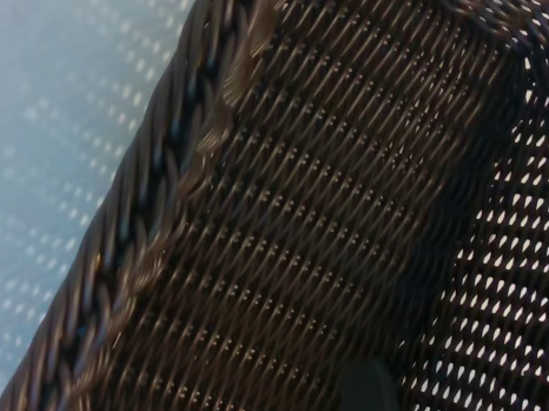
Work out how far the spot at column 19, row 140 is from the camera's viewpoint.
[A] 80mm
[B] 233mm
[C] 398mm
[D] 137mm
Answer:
[B] 233mm
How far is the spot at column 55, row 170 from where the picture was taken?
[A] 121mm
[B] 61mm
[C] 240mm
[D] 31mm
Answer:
[C] 240mm
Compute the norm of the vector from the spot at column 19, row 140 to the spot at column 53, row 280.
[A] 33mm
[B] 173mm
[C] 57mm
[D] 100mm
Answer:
[C] 57mm
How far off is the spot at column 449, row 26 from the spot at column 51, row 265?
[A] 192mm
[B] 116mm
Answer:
[A] 192mm
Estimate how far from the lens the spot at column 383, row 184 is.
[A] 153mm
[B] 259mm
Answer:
[B] 259mm
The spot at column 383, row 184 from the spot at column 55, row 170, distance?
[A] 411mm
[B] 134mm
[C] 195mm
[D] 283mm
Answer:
[B] 134mm
